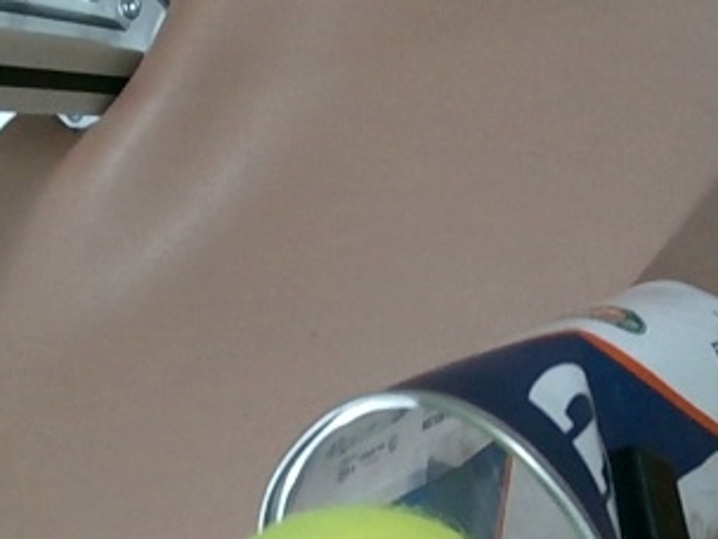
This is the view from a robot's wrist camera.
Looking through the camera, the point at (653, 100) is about 330 mm away.
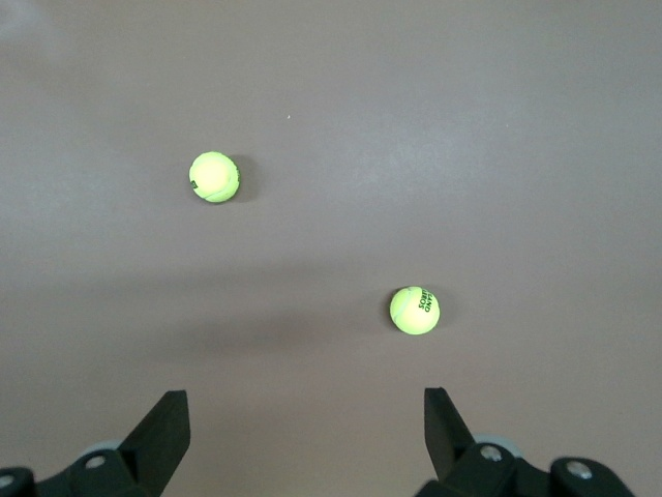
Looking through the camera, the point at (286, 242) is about 593 mm away.
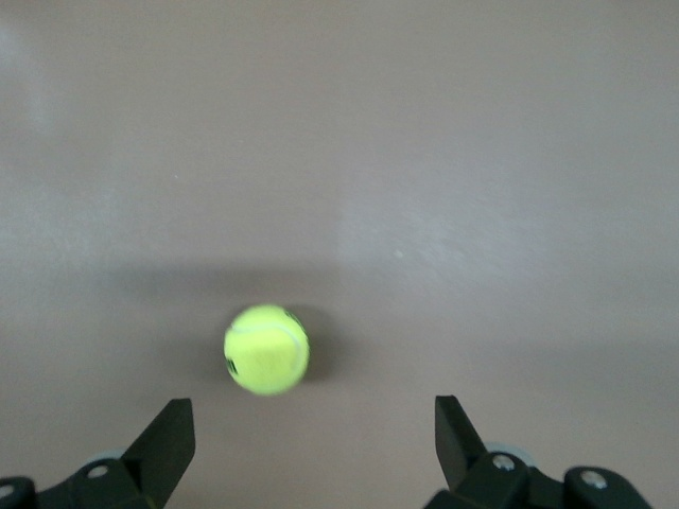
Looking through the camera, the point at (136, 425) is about 352 mm away.
